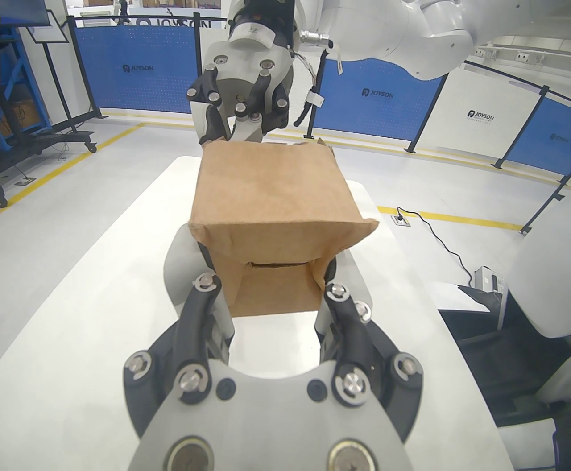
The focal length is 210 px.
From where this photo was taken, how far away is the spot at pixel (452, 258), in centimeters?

142.0 cm

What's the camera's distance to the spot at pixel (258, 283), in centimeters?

12.4 cm

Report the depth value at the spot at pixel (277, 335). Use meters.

0.291 m

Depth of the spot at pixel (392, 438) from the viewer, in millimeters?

48 mm

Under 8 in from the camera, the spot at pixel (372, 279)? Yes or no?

No

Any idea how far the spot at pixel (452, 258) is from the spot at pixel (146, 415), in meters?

1.868 m

